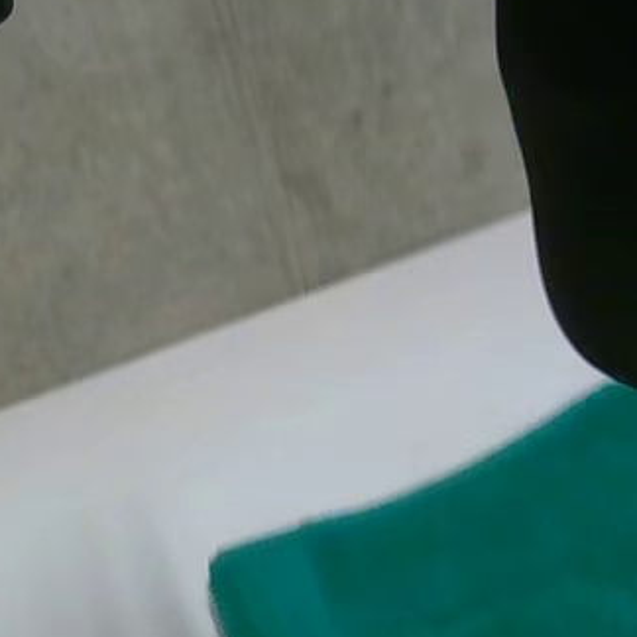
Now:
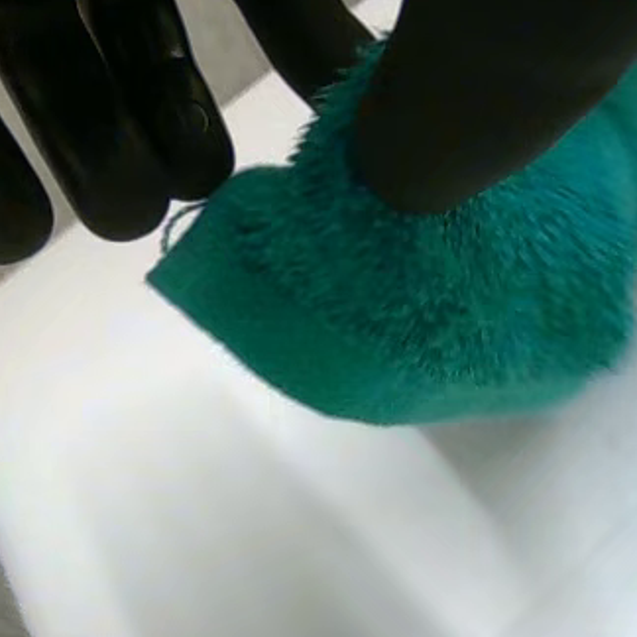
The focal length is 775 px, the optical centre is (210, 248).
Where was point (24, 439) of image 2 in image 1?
out of view
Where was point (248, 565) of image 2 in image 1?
out of view
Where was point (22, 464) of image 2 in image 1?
out of view
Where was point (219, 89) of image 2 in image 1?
[240, 301]
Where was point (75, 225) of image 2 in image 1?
[58, 390]
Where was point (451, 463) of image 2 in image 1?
out of view
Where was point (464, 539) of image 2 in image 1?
out of view
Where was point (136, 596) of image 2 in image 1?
out of view
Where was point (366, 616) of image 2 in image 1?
out of view
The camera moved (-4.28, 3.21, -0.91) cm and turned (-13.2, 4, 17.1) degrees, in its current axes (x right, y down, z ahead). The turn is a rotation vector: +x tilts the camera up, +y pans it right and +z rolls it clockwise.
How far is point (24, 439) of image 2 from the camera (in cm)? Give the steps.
Same point in image 1: out of view, so can't triangulate
Depth ≈ 49.9 cm
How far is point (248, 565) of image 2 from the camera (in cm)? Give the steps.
Same point in image 1: out of view, so can't triangulate
Depth ≈ 33.7 cm
